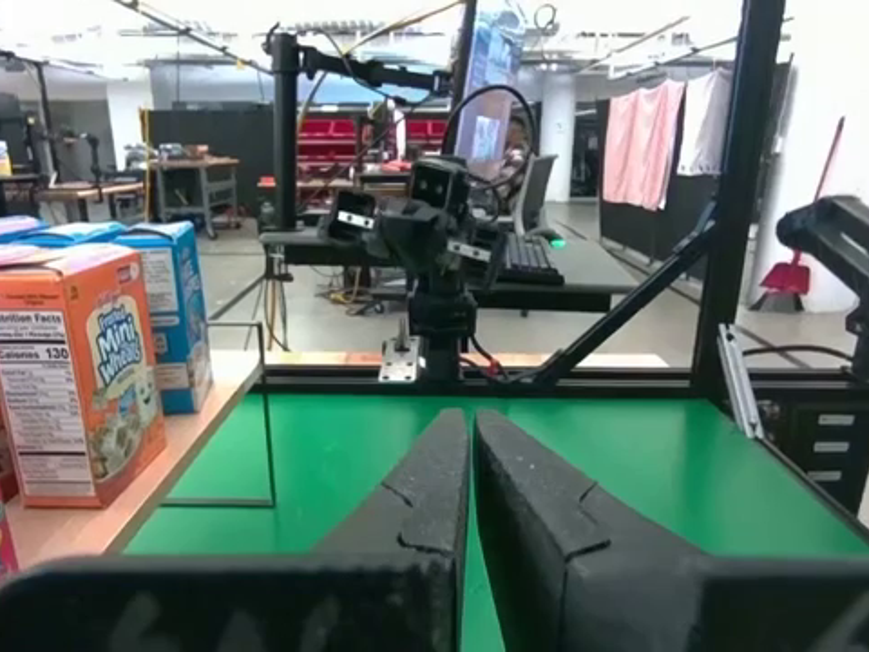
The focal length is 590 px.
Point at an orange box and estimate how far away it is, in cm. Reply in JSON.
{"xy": [62, 299], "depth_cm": 27.1}
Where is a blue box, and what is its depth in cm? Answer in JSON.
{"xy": [163, 243], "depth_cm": 36.7}
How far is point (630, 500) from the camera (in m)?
0.56
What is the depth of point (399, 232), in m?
0.55
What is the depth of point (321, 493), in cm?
57.3
